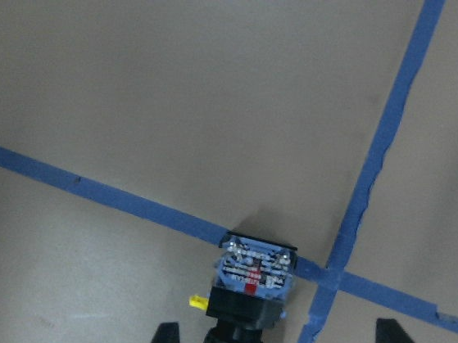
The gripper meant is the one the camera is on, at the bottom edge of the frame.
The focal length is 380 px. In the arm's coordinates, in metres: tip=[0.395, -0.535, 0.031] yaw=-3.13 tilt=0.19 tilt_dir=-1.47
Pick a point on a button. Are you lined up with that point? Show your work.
Button: at (252, 278)
Spot straight below the gripper: (275, 330)
Error right in the image ≈ -0.009 m
Error up in the image ≈ 0.023 m
Image right, in the arm's axes = (cos(yaw), sin(yaw)) = (cos(-3.13), sin(-3.13)) = (-1.000, -0.012)
Image up, in the arm's axes = (-sin(yaw), cos(yaw)) = (0.012, -1.000)
Move = error right × image right + error up × image up = -0.009 × (-1.000, -0.012) + 0.023 × (0.012, -1.000) = (0.009, -0.023) m
Target = tip + move = (0.395, -0.535) + (0.009, -0.023) = (0.404, -0.558) m
Distance to move = √(0.009² + (-0.023)²) = 0.025 m
Lined up (within 0.02 m)? 0.025 ≥ 0.02, so no
